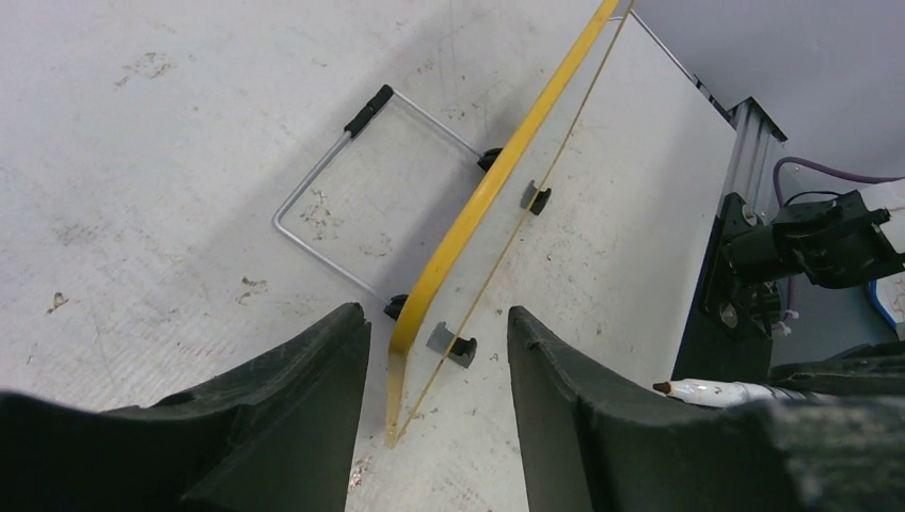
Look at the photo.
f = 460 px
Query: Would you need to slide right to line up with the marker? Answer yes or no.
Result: yes
